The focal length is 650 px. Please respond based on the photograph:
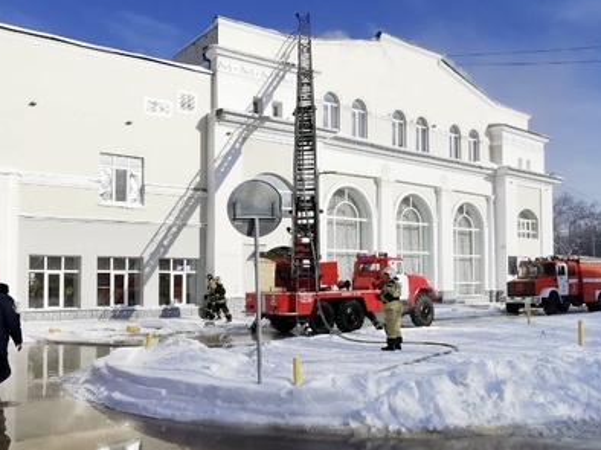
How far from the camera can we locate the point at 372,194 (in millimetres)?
37838

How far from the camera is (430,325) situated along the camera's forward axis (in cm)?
2226

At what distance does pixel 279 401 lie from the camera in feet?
28.3

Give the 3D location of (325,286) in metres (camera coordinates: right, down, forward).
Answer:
(0.82, 2.04, 21.32)

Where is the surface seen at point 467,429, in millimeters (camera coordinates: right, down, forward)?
(2056, 2528, 7916)

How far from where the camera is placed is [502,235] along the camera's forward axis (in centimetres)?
4563

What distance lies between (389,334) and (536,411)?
5789 mm

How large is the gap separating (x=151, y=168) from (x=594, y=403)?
77.5 ft

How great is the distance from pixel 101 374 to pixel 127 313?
56.2 ft

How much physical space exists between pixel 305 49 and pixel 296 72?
1252 millimetres

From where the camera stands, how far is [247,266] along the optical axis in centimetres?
3133

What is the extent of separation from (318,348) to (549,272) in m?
18.8

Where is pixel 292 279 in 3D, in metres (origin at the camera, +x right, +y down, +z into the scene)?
(-0.28, 1.78, 20.73)

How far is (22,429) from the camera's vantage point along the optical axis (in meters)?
8.00

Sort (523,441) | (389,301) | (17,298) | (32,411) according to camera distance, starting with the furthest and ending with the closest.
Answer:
(17,298) > (389,301) > (32,411) > (523,441)

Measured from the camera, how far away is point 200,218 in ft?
101

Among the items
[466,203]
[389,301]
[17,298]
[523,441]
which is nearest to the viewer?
[523,441]

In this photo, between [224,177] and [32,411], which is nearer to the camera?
[32,411]

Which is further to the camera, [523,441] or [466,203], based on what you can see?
[466,203]

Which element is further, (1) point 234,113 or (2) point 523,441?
(1) point 234,113

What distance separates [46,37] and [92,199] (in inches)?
266

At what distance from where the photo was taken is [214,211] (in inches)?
1202

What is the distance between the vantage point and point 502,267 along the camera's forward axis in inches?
1790
